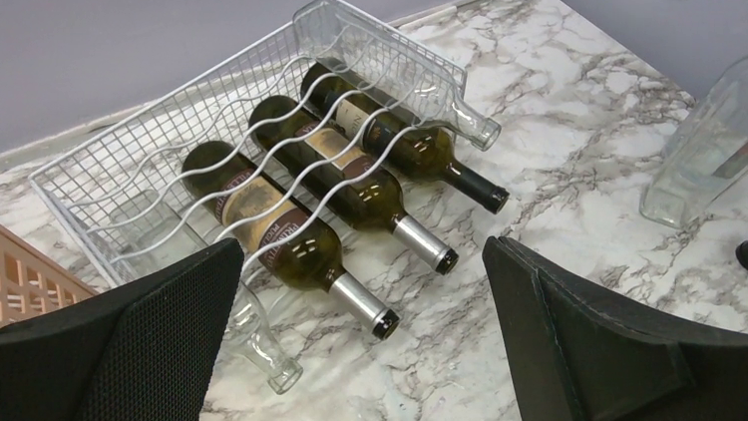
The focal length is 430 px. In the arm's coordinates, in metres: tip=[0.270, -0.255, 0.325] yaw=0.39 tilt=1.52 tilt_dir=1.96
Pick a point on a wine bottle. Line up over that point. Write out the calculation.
Wine bottle: at (305, 261)
Going straight down, the gripper lands at: (372, 414)
Offset right in the image ≈ -0.064 m
Offset up in the image ≈ 0.121 m
Image right, in the arm's axes = (cos(yaw), sin(yaw)) = (cos(0.39), sin(0.39)) = (0.925, 0.380)
Image up, in the arm's axes = (-sin(yaw), cos(yaw)) = (-0.380, 0.925)
Move = offset right × image right + offset up × image up = -0.064 × (0.925, 0.380) + 0.121 × (-0.380, 0.925) = (-0.105, 0.088) m
New position = tip + move = (0.270, -0.255) + (-0.105, 0.088) = (0.165, -0.167) m
Distance to move = √((-0.105)² + 0.088²) = 0.137 m
Lined up already (within 0.02 m)? 0.137 ≥ 0.02, so no
